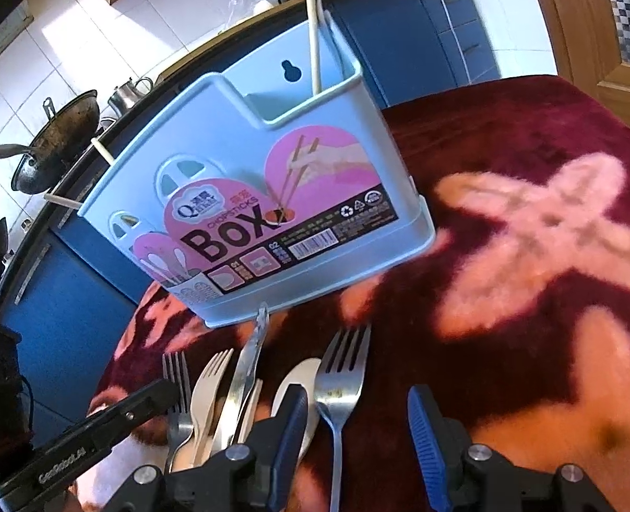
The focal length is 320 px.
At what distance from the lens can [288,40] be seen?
0.503 ft

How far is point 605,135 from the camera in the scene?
155mm

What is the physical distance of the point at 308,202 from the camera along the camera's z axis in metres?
0.158

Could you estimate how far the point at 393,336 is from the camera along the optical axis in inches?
5.51

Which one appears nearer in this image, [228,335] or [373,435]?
[373,435]

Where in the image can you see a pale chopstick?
[312,23]

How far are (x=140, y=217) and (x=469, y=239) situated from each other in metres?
0.186

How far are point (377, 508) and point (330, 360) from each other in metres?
0.070

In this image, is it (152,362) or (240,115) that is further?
(152,362)

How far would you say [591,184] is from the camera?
0.136 meters

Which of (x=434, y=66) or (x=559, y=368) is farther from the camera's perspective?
(x=434, y=66)

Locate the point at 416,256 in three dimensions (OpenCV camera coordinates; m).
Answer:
(0.056, -0.001, 0.172)

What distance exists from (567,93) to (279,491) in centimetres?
38.1

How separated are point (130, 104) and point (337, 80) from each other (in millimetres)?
972

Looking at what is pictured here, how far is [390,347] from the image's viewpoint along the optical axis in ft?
0.448

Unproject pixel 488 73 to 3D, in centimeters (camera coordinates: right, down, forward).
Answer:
(70.5, -84.0, 108.6)

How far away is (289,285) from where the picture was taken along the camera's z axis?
0.196 m

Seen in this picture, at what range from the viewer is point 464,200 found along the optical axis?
0.184 m
